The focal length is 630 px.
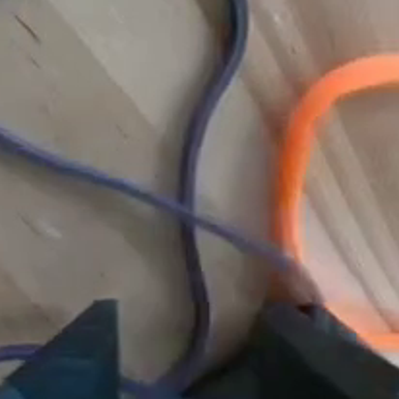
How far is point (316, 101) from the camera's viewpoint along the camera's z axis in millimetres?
108

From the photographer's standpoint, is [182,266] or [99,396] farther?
[182,266]

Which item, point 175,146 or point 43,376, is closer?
point 43,376

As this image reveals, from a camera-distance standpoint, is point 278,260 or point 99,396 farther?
point 278,260

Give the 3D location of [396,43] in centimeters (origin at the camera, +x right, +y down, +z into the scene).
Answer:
(3.3, -2.6, 11.0)

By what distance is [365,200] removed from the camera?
4.81 inches

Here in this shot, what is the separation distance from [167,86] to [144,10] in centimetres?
1.2

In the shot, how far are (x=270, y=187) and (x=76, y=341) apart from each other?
48mm

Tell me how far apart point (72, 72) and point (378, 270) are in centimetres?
7.4

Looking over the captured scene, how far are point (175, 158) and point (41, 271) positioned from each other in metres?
0.031

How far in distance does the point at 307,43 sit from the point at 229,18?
0.014m

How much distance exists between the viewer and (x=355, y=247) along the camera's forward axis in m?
0.126

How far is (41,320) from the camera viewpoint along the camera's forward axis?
113 millimetres

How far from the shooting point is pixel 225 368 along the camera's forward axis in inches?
5.00

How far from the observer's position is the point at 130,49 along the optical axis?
9.7cm

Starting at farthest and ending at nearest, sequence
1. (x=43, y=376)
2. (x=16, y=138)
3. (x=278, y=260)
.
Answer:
(x=278, y=260) > (x=16, y=138) > (x=43, y=376)

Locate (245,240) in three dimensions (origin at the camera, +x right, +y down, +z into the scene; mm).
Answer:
(8, 8, 118)

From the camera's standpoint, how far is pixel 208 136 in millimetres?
107

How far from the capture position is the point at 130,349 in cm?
12.1

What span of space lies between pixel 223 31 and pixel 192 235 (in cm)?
3.6

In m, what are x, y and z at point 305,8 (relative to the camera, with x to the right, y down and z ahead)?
(0.016, -0.030, 0.102)

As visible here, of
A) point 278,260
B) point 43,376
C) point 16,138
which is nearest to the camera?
point 43,376

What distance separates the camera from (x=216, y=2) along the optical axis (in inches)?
3.85
